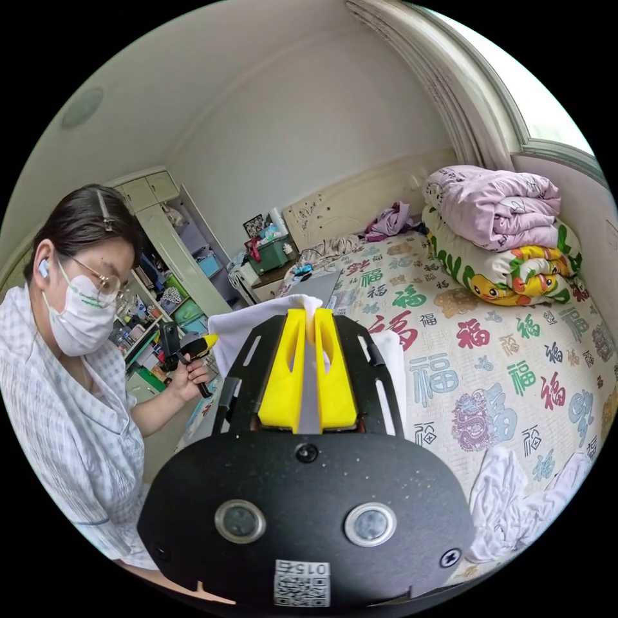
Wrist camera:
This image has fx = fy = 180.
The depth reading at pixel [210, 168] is 1277mm.
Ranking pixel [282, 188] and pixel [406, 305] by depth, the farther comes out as pixel [282, 188].
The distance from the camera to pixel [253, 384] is 71mm.
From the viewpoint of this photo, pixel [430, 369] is 372mm away.
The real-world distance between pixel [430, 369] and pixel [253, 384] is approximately 447mm.
